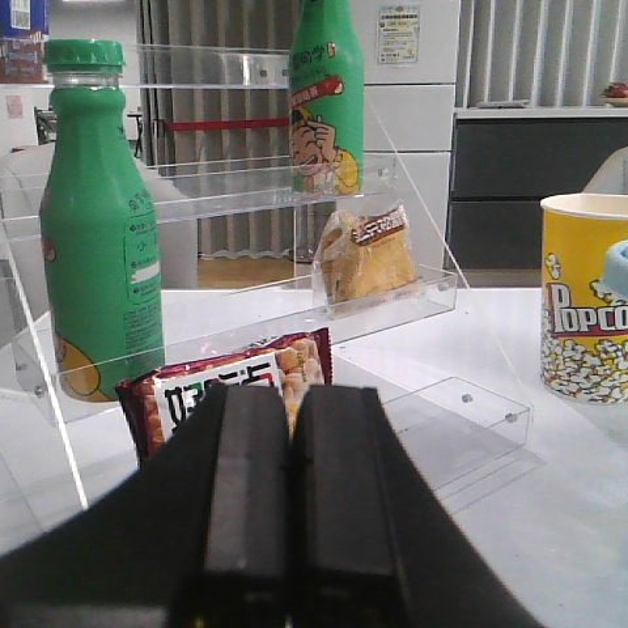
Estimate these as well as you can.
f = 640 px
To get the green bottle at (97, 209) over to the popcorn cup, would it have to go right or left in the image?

Right.

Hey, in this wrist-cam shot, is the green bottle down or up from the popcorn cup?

Up.

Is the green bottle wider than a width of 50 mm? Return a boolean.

True

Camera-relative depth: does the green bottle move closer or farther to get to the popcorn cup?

Farther.

